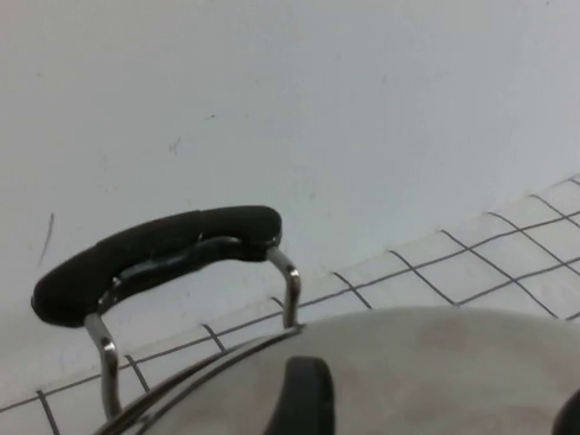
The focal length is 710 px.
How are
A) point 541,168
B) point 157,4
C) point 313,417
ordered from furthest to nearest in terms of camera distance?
point 541,168, point 157,4, point 313,417

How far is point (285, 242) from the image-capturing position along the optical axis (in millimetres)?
455

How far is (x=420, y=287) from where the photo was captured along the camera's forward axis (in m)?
0.51

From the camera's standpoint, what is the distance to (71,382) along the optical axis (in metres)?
0.39

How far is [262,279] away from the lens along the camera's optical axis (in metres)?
0.46

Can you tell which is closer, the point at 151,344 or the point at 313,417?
the point at 313,417

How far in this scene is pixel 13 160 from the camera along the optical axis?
314mm

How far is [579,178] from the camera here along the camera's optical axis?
2.198ft

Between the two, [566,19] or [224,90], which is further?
[566,19]

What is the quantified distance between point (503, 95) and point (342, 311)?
18.5cm

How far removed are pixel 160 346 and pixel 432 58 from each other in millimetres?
238

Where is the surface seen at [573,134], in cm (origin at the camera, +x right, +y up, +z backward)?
(22.6, 6.6, -59.3)

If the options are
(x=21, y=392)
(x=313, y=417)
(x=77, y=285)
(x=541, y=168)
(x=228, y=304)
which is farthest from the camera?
(x=541, y=168)

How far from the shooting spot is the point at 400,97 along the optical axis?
0.44m

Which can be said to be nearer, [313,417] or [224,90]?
[313,417]

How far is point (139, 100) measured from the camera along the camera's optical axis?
33.7 centimetres

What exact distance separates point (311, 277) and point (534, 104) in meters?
0.21

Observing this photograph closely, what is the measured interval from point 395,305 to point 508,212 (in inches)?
6.74

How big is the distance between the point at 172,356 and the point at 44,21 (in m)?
0.21

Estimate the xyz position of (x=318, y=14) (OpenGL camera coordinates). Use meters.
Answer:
(0.014, 0.104, -0.370)

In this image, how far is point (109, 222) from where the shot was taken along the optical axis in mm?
362

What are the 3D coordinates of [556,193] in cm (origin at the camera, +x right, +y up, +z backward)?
(23.1, 2.0, -64.1)

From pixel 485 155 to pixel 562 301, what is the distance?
0.378 feet
